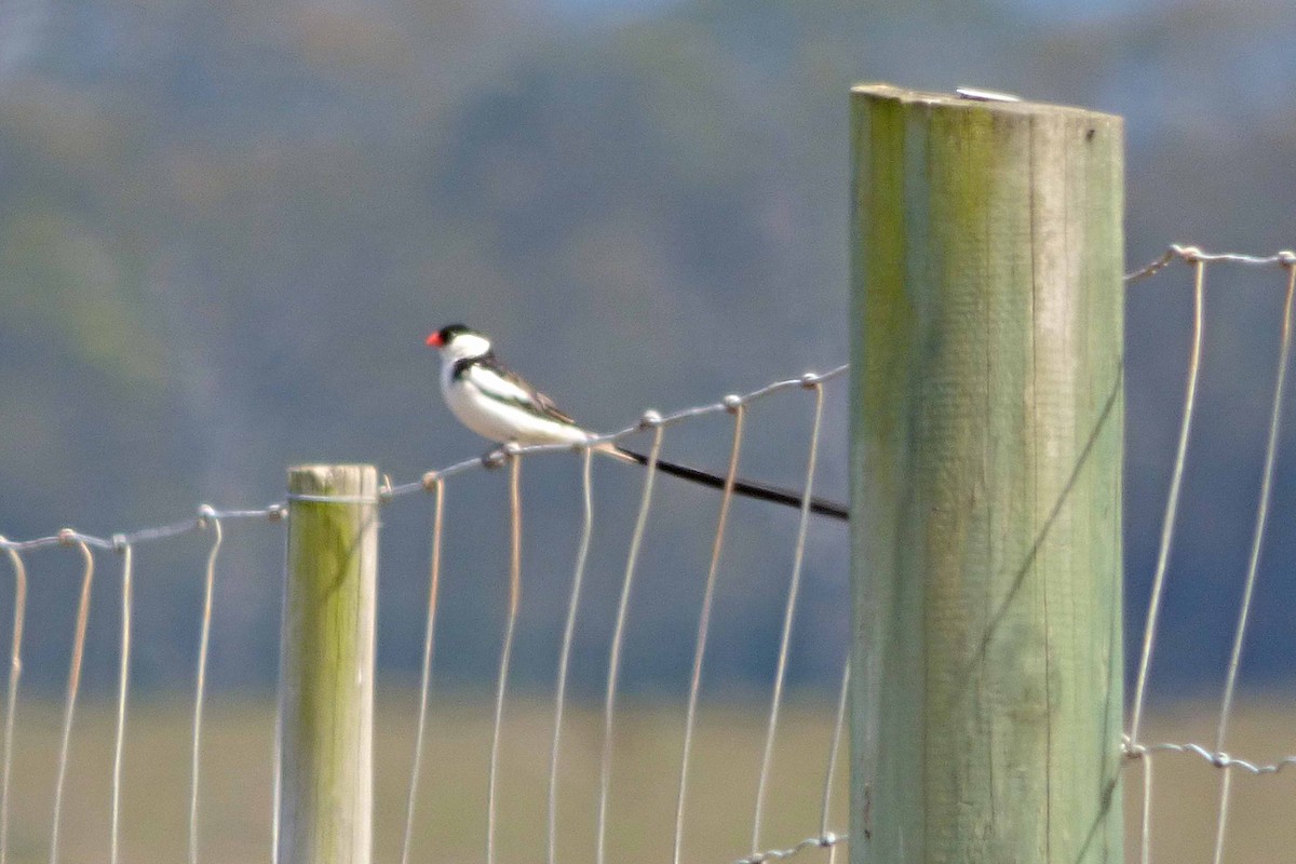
Prompt: Could you estimate how far the bird at x=551, y=426 is from the camera, in feet? Answer in a sentence.
Response: The range from the camera to the bird at x=551, y=426 is 4.3 feet.

